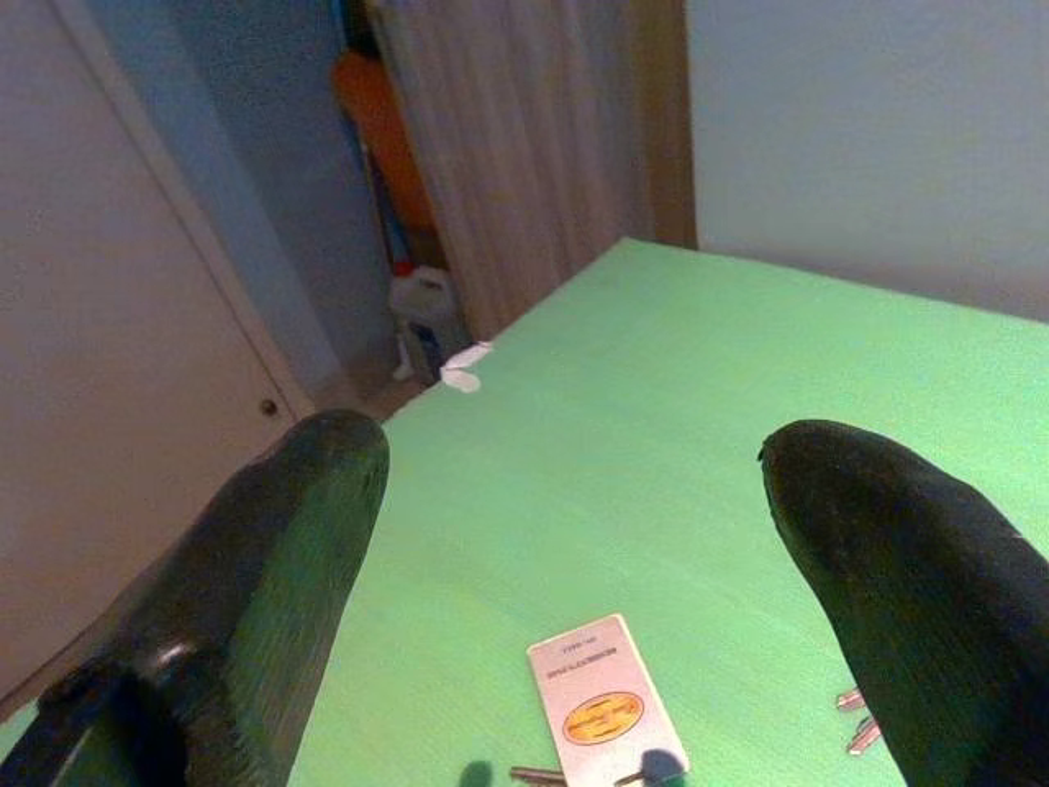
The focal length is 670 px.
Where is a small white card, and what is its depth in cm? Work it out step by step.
Position in the image: (603, 720)
Endpoints: (551, 730), (655, 690)
Apparent span = √((655 − 551)² + (730 − 690)²) = 111 px
Physical span ≈ 5.0 cm
Depth = focal length × physical span / apparent span = 670 × 5.0 / 111 = 30.2 cm
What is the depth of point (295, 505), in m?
0.072
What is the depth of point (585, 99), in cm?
71.7
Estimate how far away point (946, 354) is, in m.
0.424
